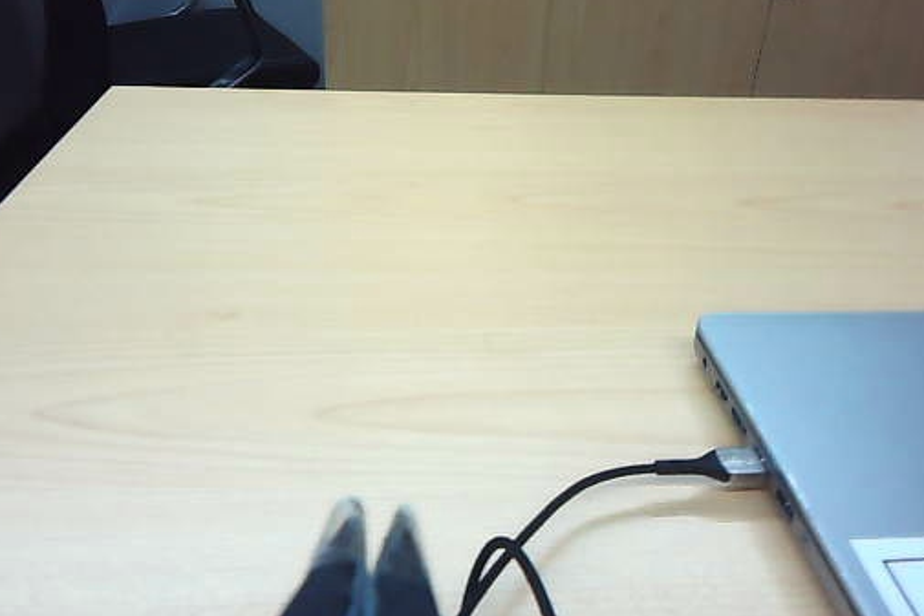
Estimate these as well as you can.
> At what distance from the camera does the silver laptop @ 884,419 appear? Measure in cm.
Around 32.7 cm
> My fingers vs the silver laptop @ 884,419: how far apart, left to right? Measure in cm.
17.6 cm right
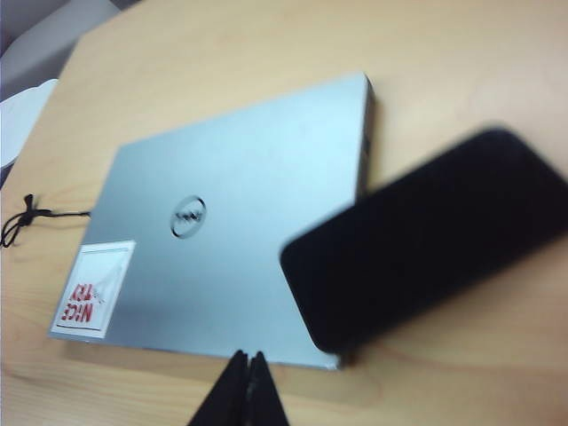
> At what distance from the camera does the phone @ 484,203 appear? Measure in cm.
Around 23.4 cm
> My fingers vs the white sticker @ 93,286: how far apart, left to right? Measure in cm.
18.5 cm left
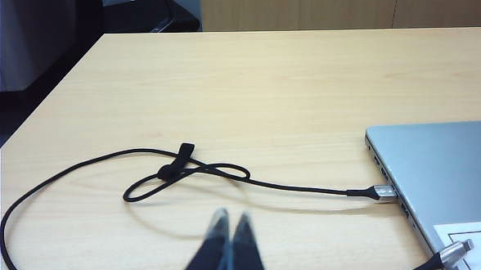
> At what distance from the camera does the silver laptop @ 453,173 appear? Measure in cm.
Around 32.8 cm
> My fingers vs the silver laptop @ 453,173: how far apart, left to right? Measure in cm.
17.0 cm right
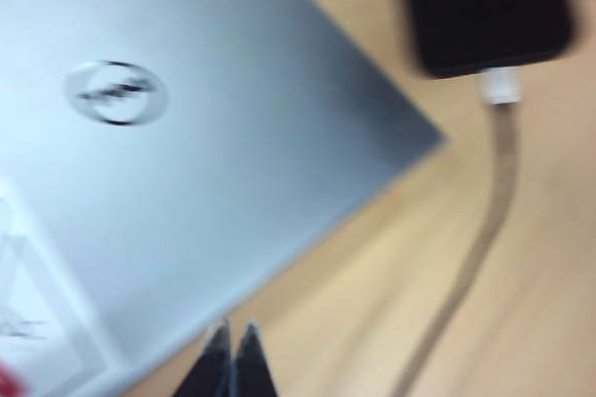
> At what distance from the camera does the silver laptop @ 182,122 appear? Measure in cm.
Around 23.1 cm
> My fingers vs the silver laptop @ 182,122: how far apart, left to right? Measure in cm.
4.1 cm left
